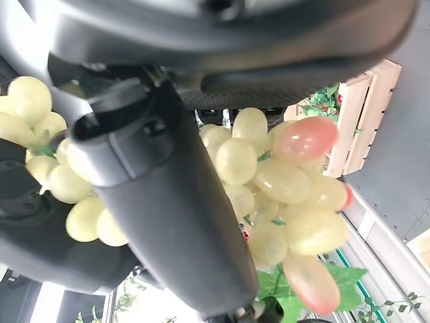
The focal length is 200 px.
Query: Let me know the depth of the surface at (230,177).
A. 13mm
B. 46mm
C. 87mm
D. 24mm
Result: C
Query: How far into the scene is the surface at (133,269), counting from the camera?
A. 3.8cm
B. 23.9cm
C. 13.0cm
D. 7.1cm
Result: C
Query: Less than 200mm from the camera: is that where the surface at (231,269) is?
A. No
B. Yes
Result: B
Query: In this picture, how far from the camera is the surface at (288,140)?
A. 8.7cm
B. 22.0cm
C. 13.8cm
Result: A
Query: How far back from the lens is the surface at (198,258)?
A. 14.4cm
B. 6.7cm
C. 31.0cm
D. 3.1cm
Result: B
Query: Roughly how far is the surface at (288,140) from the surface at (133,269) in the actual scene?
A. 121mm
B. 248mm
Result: A
